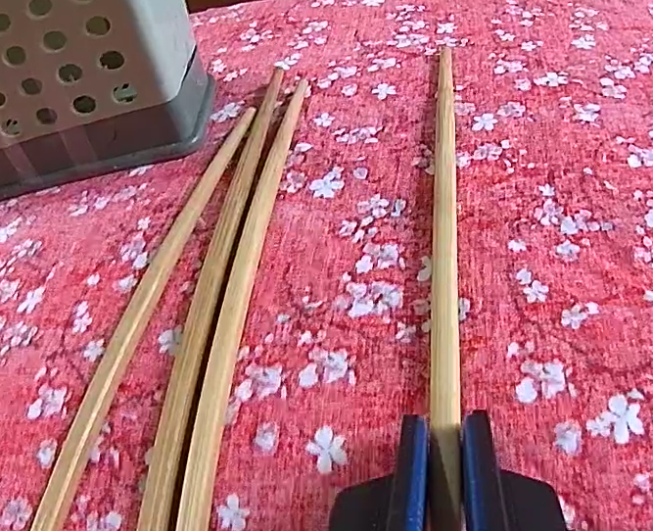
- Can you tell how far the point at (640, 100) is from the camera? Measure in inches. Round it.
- 8 inches.
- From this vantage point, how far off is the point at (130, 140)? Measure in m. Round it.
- Close to 0.22 metres.
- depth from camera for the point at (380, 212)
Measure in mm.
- Roughly 179 millimetres.
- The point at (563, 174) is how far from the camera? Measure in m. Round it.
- I'd estimate 0.18 metres.
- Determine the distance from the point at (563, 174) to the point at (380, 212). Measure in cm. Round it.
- That's roughly 6 centimetres.
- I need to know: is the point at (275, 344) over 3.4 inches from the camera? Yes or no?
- yes
